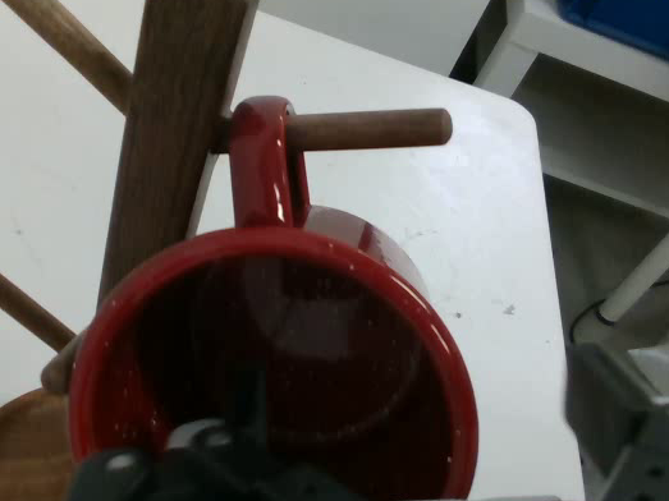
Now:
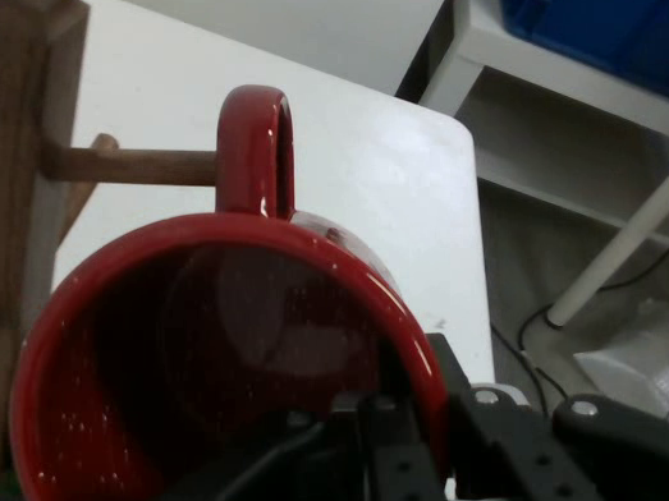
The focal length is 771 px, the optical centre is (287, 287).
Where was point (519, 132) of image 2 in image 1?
[571, 122]
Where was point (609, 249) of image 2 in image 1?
[665, 242]
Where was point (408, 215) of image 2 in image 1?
[472, 199]
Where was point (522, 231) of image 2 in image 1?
[572, 225]
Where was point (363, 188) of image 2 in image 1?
[426, 172]
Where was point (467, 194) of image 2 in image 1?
[531, 179]
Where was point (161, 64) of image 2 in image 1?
hidden
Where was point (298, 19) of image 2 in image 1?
[349, 6]
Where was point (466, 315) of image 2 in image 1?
[535, 301]
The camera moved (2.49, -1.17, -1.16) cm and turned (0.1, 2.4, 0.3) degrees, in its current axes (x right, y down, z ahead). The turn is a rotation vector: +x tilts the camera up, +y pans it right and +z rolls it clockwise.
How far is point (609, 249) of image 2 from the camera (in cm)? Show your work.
Same point in image 1: (665, 242)
Lens distortion: small
Corrected for the turn = (665, 242) rotated by (-0.1, -2.4, -0.3) degrees = (625, 242)
Parallax in x = 625 − 609 = 16 px
Pixels from centre = 625 − 287 = 338 px
Depth = (focal length × move right − pixels from centre × move ahead) / parallax = (771 × 2.49 − 338 × (-1.16)) / 16 = (1919.79 − (-392.08)) / 16 = 2311.87 / 16 = 144.5 cm
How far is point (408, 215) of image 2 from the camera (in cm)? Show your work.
Same point in image 1: (472, 199)
Lens distortion: small
Corrected for the turn = (472, 199) rotated by (-0.1, -2.4, -0.3) degrees = (438, 200)
Parallax in x = 438 − 408 = 30 px
Pixels from centre = 438 − 287 = 151 px
Depth = (focal length × move right − pixels from centre × move ahead) / parallax = (771 × 2.49 − 151 × (-1.16)) / 30 = (1919.79 − (-175.16)) / 30 = 2094.95 / 30 = 69.8 cm
